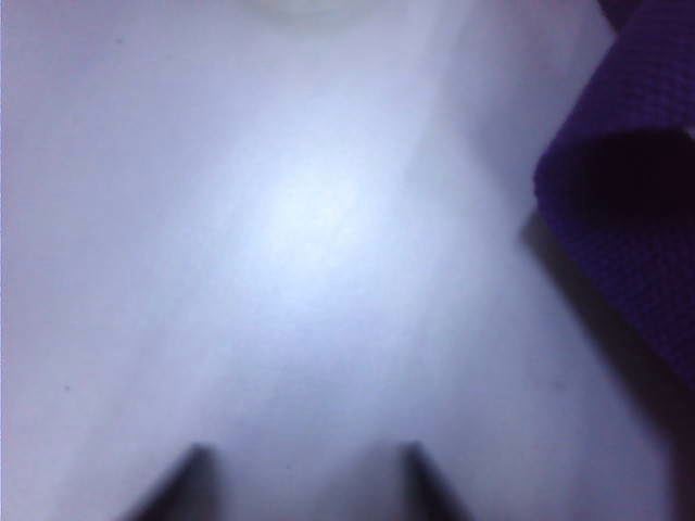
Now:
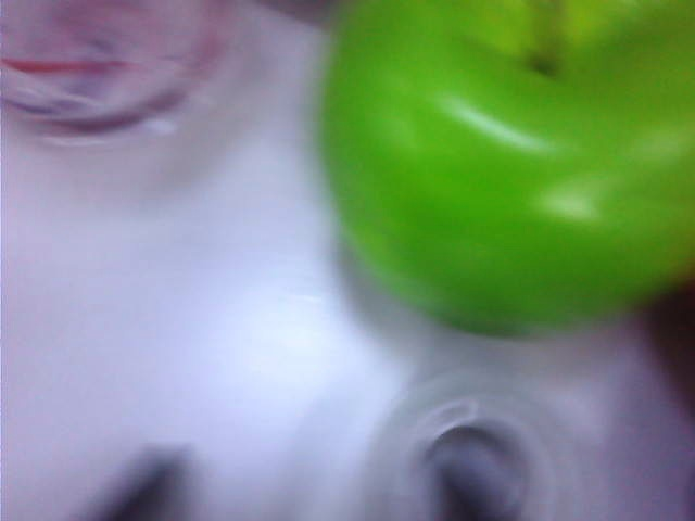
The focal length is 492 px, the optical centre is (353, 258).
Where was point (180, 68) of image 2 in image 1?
out of view
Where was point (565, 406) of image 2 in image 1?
out of view
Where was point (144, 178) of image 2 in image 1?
out of view
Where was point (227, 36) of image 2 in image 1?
out of view
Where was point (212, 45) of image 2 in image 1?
out of view
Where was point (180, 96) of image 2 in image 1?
out of view
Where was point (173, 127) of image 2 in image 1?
out of view
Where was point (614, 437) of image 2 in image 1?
out of view
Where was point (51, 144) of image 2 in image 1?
out of view
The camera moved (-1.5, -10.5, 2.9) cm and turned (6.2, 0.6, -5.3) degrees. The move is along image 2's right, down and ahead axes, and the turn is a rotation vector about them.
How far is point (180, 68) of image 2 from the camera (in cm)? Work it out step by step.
Match in image 1: out of view, so can't triangulate
Estimated depth ~ 13.5 cm
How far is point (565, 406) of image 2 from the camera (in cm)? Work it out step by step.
Match in image 1: out of view, so can't triangulate
Estimated depth ~ 11.8 cm
